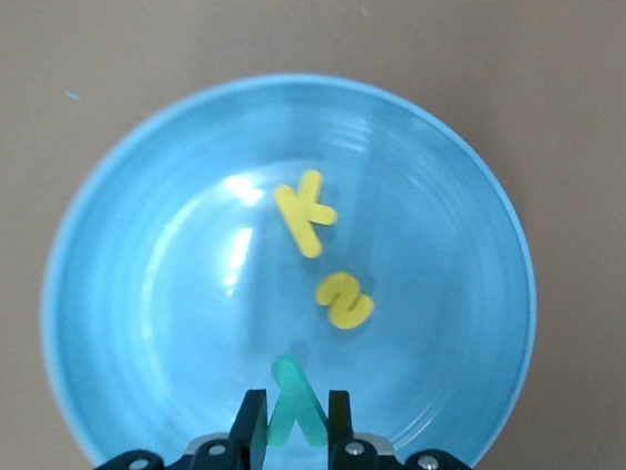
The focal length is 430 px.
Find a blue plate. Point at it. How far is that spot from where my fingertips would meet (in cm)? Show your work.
Where the fingertips would meet: at (296, 415), depth ≈ 16.4 cm
Blue plate: at (182, 285), depth ≈ 18.4 cm
Ahead = object depth − fingertip depth = 18.4 − 16.4 = 2.0 cm
Right of the fingertips ≈ -5.0 cm
Down from the fingertips ≈ -4.8 cm
Total distance = √(ahead² + right² + down²) = √(2.0² + (-5.0)² + (-4.8)²) = 7.2 cm
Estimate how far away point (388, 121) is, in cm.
17.1
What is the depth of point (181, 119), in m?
0.162
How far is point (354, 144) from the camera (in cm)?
17.8
